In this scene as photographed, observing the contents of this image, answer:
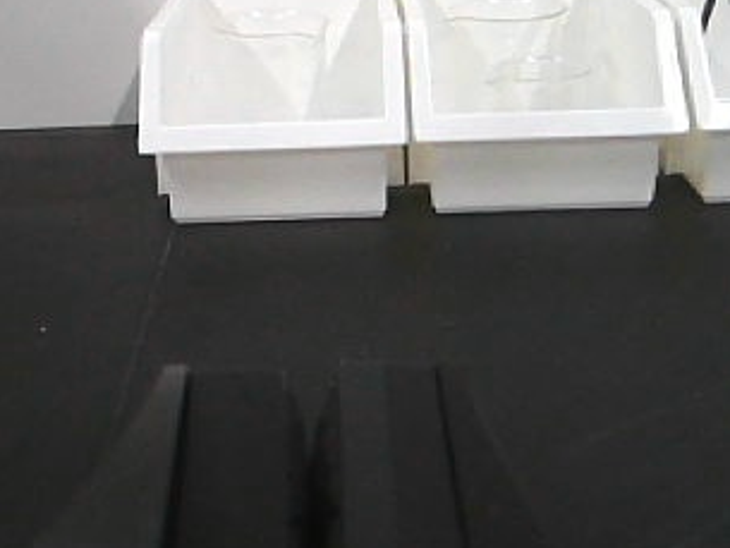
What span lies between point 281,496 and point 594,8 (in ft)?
2.399

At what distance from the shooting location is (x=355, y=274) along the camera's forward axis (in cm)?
62.6

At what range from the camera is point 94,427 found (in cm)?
49.8

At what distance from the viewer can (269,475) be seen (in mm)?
100

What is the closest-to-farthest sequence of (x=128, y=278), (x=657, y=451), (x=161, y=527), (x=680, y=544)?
(x=161, y=527), (x=680, y=544), (x=657, y=451), (x=128, y=278)

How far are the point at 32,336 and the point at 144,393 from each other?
8.5 centimetres

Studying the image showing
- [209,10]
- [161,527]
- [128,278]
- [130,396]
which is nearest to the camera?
[161,527]

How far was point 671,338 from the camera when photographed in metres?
0.557

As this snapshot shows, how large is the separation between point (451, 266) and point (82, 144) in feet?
1.105

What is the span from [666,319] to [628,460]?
0.122m

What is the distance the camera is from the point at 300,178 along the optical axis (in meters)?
0.682

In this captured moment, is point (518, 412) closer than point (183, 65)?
Yes

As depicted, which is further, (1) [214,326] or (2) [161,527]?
(1) [214,326]

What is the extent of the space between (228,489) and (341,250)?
0.560 m

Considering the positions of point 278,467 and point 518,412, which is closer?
point 278,467

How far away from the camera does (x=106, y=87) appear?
2.862ft

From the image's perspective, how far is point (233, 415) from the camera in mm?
108

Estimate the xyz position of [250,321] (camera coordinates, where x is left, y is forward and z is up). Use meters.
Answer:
(0.056, 0.580, -0.023)

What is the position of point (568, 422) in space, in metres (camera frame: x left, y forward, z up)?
(-0.082, 0.494, -0.059)

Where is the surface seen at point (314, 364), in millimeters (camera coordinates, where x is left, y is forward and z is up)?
(23, 541, -41)

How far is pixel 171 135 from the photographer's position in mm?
657

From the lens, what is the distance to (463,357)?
21.43 inches

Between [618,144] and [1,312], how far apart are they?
0.351 meters
